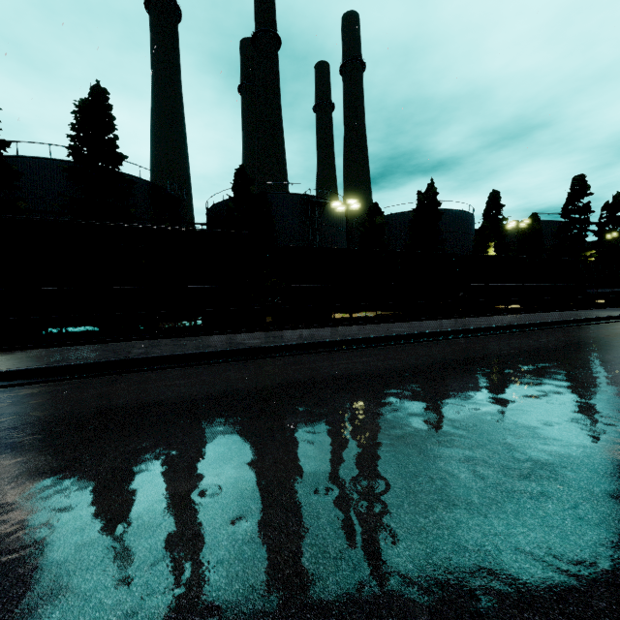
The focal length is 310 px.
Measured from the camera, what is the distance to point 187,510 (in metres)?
2.02

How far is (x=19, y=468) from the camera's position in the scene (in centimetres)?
268

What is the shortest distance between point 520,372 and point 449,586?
16.7 feet

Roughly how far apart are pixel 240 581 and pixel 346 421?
2.11 meters

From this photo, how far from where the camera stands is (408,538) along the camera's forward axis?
1702mm

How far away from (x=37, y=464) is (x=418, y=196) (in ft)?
124

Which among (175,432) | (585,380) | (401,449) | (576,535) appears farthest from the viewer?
(585,380)

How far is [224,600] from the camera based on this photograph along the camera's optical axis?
1380 mm

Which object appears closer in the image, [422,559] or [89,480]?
[422,559]

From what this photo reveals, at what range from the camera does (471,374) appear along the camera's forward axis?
5.45 meters

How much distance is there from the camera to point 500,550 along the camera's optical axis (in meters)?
1.59

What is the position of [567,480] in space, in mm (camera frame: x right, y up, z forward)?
(1813, -1199, 2186)

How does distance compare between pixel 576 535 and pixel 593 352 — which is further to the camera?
pixel 593 352

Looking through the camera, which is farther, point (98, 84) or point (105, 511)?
point (98, 84)

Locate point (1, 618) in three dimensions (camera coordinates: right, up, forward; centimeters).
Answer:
(-133, -133, 133)

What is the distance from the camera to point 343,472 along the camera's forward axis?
2402 millimetres

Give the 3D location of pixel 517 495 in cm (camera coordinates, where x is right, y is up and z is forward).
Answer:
(136, -122, 204)

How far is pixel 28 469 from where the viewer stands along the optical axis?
266 cm

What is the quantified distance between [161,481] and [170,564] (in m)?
0.88

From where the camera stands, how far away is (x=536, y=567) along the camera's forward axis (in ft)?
4.88

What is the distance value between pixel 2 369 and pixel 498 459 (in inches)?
346

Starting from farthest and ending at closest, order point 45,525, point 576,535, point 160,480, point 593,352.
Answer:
point 593,352, point 160,480, point 45,525, point 576,535

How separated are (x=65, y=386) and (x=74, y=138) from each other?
2234 cm
